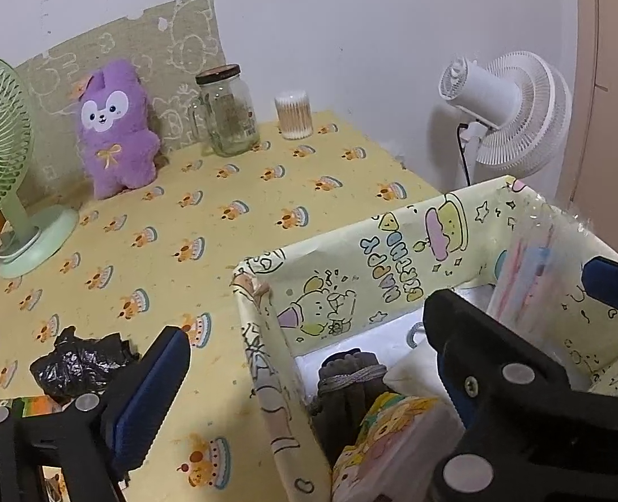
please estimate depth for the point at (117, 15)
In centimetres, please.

42.3 centimetres or so.

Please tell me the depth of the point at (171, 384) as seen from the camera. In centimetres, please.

The camera is 9.3 centimetres from the point at (171, 384).

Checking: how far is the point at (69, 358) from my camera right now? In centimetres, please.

The depth is 21.7 centimetres.

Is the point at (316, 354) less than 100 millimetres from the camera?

Nope.

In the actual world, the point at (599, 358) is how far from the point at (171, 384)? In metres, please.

About 0.228 metres apart.

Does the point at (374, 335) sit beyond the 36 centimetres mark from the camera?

Nope.

